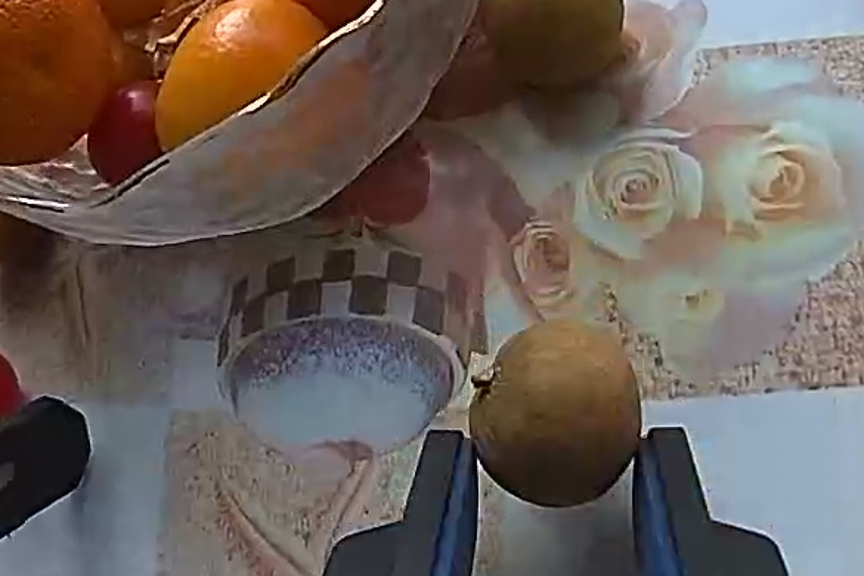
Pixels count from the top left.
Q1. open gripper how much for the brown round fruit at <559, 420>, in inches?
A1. 0.9 in.

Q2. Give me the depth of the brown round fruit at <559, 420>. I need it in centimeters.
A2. 11.1 cm.

